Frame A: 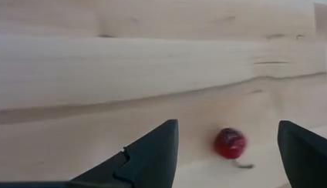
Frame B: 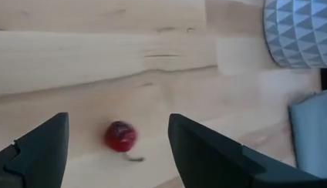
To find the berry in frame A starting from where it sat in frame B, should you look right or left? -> right
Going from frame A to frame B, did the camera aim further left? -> no
